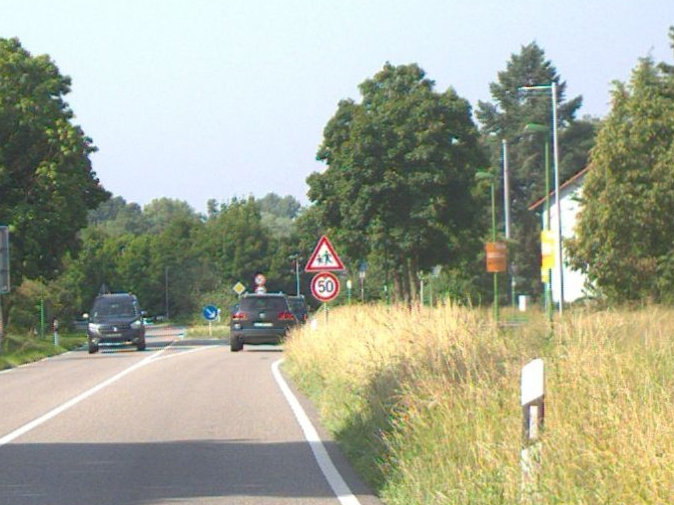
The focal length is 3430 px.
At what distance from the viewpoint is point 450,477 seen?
2276 cm

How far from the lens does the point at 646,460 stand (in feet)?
50.2

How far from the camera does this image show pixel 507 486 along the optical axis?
19.4 metres

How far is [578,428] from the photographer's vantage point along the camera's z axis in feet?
61.9
